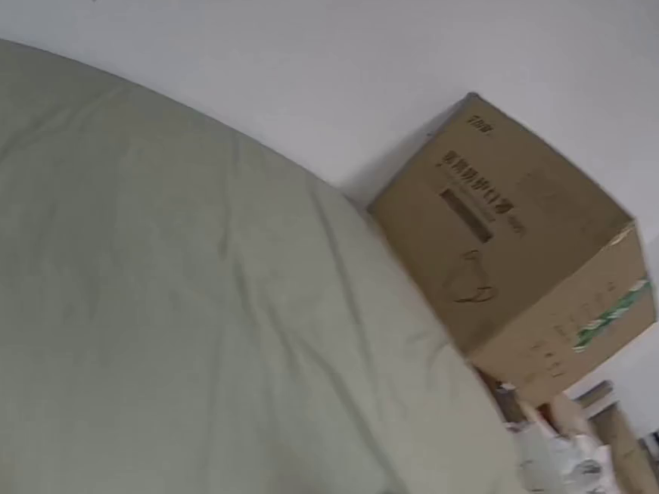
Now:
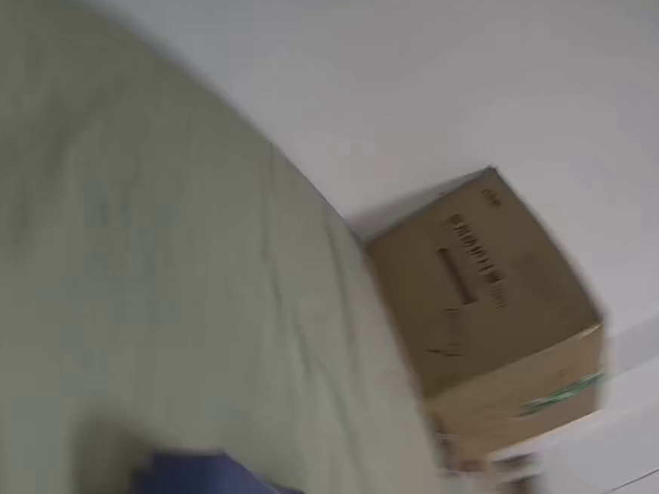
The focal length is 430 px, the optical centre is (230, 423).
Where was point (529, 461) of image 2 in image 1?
[607, 389]
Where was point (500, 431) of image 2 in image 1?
[560, 368]
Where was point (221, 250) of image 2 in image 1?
[164, 261]
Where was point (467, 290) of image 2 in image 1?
[482, 227]
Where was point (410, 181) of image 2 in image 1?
[393, 131]
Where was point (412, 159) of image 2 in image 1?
[387, 107]
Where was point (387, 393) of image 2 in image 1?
[414, 359]
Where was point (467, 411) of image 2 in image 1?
[516, 355]
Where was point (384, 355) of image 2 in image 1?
[406, 319]
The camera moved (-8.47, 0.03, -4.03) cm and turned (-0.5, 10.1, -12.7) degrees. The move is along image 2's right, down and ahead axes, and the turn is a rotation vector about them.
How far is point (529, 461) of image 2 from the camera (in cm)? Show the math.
In image 1: (607, 389)
Lens distortion: too large to triangulate
Depth: about 268.4 cm
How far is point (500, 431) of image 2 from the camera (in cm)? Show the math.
In image 1: (560, 368)
Lens distortion: too large to triangulate
Depth: about 111.6 cm
